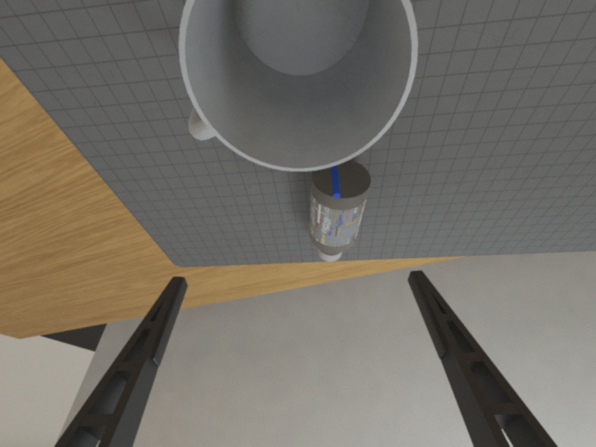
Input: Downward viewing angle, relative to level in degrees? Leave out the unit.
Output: 39
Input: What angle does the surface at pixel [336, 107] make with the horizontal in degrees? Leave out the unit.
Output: 90
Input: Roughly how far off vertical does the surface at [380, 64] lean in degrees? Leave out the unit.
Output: 0
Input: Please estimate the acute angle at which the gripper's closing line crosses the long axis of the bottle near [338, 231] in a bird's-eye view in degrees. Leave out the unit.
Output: 89
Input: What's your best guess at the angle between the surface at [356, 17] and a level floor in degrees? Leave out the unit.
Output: 0
